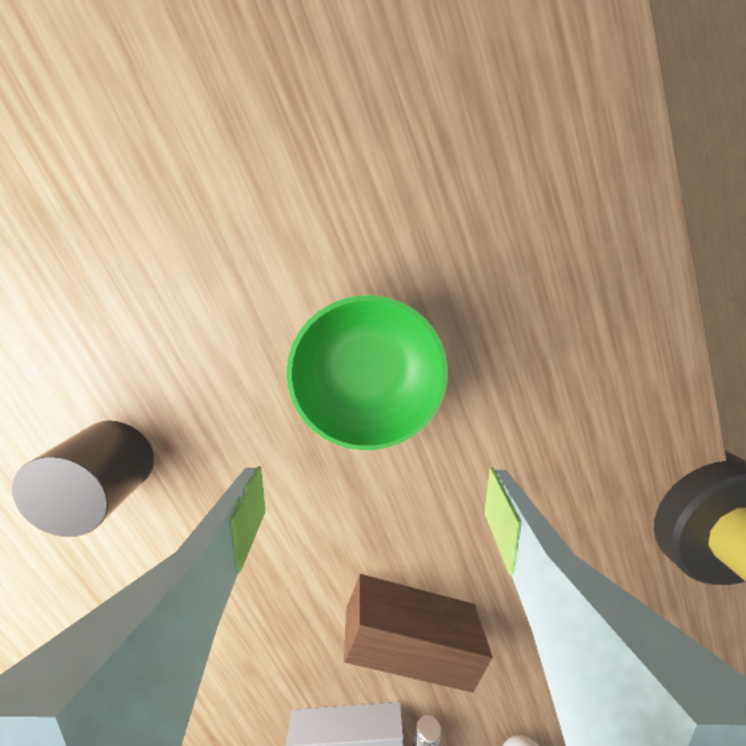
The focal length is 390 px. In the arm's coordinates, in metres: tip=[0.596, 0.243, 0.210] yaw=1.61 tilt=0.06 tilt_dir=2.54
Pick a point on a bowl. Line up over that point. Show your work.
Bowl: pixel (367, 372)
Going straight down, the gripper lands at: (368, 372)
Gap right in the picture: about -0.001 m
Gap up in the picture: about 0.000 m
Picture right, in the arm's axes = (cos(yaw), sin(yaw)) = (cos(1.61), sin(1.61)) = (-0.039, 0.999)
Picture up, in the arm's axes = (-sin(yaw), cos(yaw)) = (-0.999, -0.039)
Move = gap right * picture right + gap up * picture up = -0.001 * (-0.039, 0.999) + 0.000 * (-0.999, -0.039) = (0.000, -0.001) m
Target = tip + move = (0.596, 0.243) + (0.000, -0.001) = (0.596, 0.242) m
Distance to move = sqrt(0.000^2 + (-0.001)^2) = 0.001 m
Lined up before the move (within 0.02 m)? 0.001 < 0.02, so yes
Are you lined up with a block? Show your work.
Block: pixel (414, 634)
Going straight down, the gripper lands at: (368, 372)
Gap right in the picture: about 0.029 m
Gap up in the picture: about -0.168 m
Picture right, in the arm's axes = (cos(yaw), sin(yaw)) = (cos(1.61), sin(1.61)) = (-0.039, 0.999)
Picture up, in the arm's axes = (-sin(yaw), cos(yaw)) = (-0.999, -0.039)
Move = gap right * picture right + gap up * picture up = 0.029 * (-0.039, 0.999) + (-0.168) * (-0.999, -0.039) = (0.167, 0.036) m
Target = tip + move = (0.596, 0.243) + (0.167, 0.036) = (0.763, 0.279) m
Distance to move = sqrt(0.167^2 + 0.036^2) = 0.171 m
Lined up (within 0.02 m)? 0.171 >= 0.02, so no
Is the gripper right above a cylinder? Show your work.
Cylinder: pixel (83, 478)
Going straight down, the gripper lands at: (368, 372)
Gap right in the picture: about -0.153 m
Gap up in the picture: about -0.045 m
Picture right, in the arm's axes = (cos(yaw), sin(yaw)) = (cos(1.61), sin(1.61)) = (-0.039, 0.999)
Picture up, in the arm's axes = (-sin(yaw), cos(yaw)) = (-0.999, -0.039)
Move = gap right * picture right + gap up * picture up = -0.153 * (-0.039, 0.999) + (-0.045) * (-0.999, -0.039) = (0.051, -0.151) m
Target = tip + move = (0.596, 0.243) + (0.051, -0.151) = (0.647, 0.092) m
Distance to move = sqrt(0.051^2 + (-0.151)^2) = 0.159 m
Lined up (within 0.02 m)? 0.159 >= 0.02, so no
